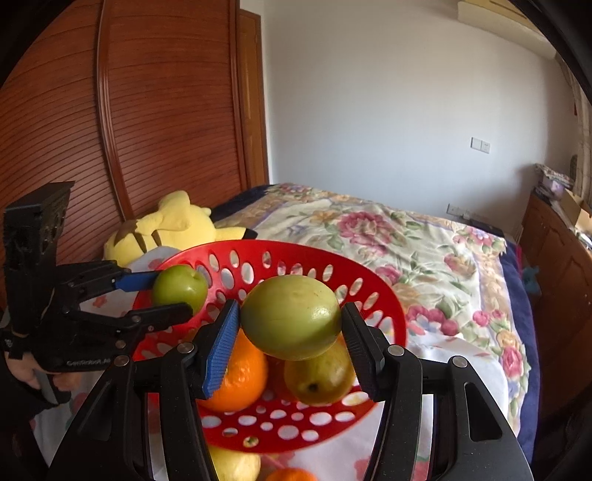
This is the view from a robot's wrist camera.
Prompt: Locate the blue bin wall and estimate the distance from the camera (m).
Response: Not in view

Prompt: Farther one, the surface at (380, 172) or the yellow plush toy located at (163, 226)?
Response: The surface at (380, 172)

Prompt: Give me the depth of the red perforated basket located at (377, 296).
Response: 0.203 m

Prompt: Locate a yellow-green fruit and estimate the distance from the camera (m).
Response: (322, 374), 0.137 m

